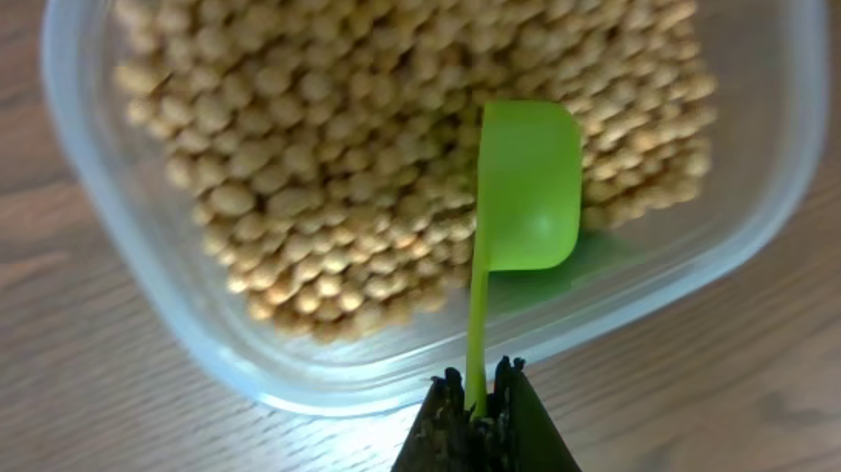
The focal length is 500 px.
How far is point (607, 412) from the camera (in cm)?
22.6
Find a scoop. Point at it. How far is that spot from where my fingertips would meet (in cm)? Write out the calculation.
Where the fingertips would meet: pixel (466, 426), depth ≈ 9.5 cm
Scoop: pixel (528, 212), depth ≈ 11.6 cm
Forward = object depth − fingertip depth = 11.6 − 9.5 = 2.1 cm
Right of the fingertips ≈ 1.4 cm
Down from the fingertips ≈ -4.2 cm
Straight-line distance = √(forward² + right² + down²) = √(2.1² + 1.4² + (-4.2)²) = 4.9 cm
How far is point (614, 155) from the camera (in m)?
0.144
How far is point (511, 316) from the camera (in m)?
0.129
